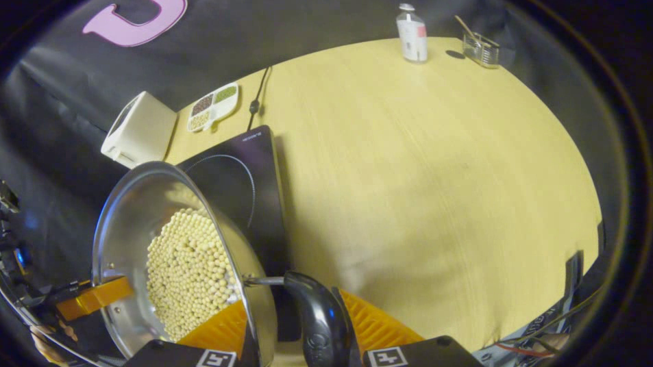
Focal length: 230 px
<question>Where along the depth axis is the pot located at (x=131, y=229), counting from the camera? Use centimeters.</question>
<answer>18.5</answer>
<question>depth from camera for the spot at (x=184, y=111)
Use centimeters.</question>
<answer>38.3</answer>
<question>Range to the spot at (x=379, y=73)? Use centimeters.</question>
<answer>28.1</answer>
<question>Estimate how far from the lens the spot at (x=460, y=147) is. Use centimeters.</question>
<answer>19.5</answer>
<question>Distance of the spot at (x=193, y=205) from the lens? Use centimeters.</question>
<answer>18.9</answer>
